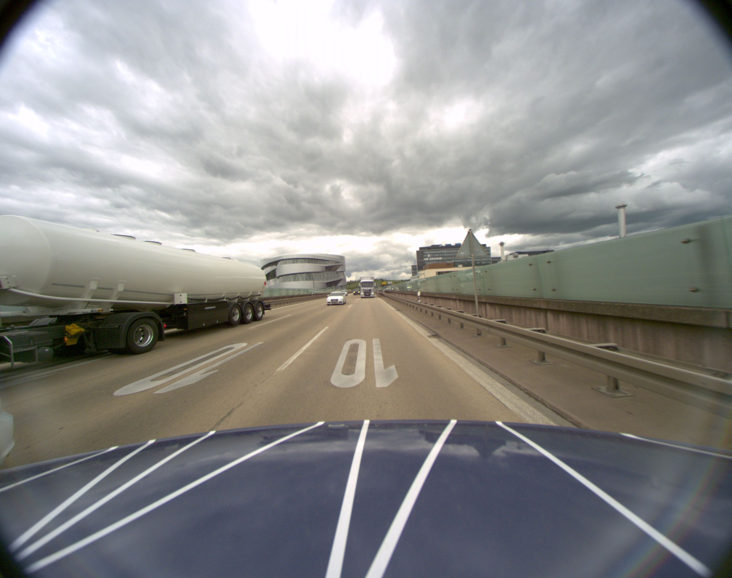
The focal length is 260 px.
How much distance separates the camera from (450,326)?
9724 millimetres

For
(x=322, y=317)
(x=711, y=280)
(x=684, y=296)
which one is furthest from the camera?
(x=322, y=317)

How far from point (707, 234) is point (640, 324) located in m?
1.32

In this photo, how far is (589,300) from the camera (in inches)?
179

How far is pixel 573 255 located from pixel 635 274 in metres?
1.04

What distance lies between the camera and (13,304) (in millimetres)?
5224

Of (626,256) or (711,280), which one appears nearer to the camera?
(711,280)

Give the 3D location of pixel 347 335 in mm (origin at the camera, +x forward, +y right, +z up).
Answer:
(9568, -731, -1608)

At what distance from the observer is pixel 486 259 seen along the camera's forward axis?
7141 mm

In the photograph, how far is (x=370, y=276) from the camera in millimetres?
50245

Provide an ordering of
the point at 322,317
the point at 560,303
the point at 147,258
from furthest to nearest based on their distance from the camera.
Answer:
1. the point at 322,317
2. the point at 147,258
3. the point at 560,303

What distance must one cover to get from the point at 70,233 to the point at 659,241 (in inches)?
442

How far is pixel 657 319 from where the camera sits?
3.40m

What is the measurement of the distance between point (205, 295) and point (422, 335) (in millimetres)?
8412

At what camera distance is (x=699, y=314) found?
10.1 feet

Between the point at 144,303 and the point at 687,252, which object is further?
the point at 144,303

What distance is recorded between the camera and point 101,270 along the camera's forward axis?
20.6 ft

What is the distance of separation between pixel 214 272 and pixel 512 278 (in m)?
10.9

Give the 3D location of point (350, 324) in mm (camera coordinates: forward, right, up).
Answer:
(12401, -810, -1567)

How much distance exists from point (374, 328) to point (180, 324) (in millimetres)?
6960

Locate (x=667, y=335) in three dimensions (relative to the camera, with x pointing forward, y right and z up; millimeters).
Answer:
(3380, 3941, -577)

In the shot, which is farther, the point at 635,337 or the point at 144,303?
the point at 144,303

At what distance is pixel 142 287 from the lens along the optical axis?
7.37 m
